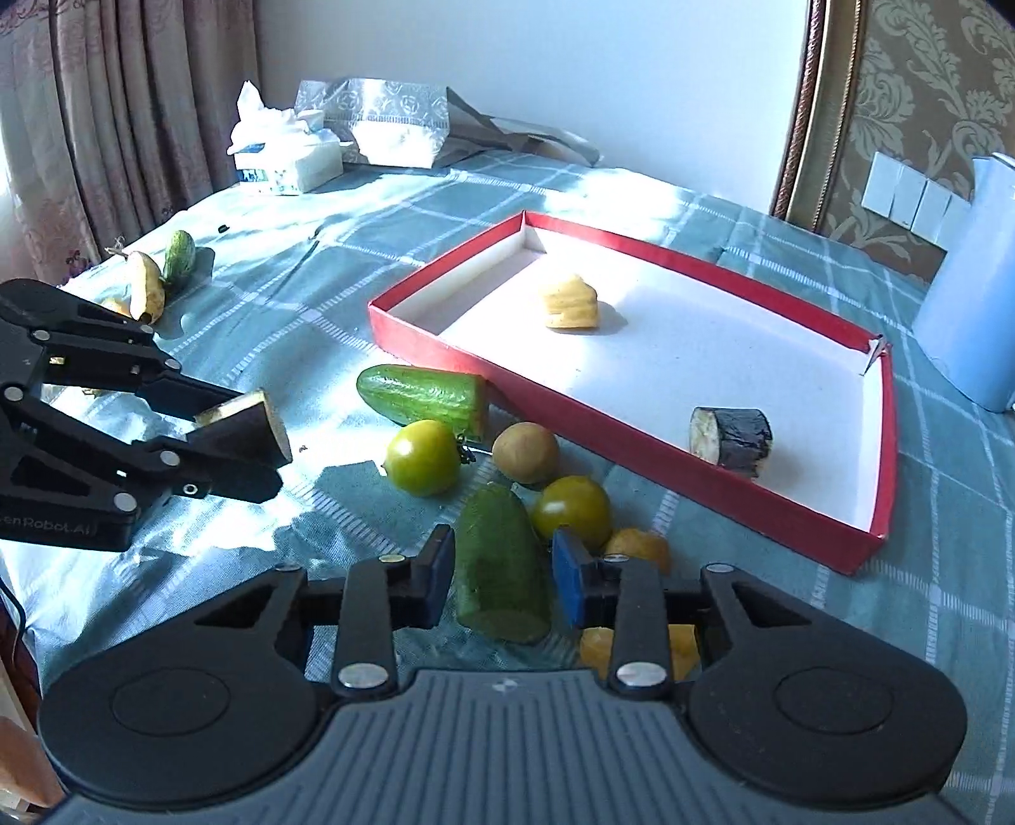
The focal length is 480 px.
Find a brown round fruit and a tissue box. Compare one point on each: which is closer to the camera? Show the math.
Brown round fruit: at (526, 450), depth ≈ 21.7 cm
Tissue box: at (291, 158), depth ≈ 49.0 cm
Comparison: 21.7 < 49.0
Closer: brown round fruit
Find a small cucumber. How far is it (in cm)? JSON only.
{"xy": [177, 261], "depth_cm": 36.1}
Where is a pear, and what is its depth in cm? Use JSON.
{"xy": [145, 285], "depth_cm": 32.0}
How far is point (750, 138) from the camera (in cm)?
52.8
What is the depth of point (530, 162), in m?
0.593
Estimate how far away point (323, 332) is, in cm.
31.0
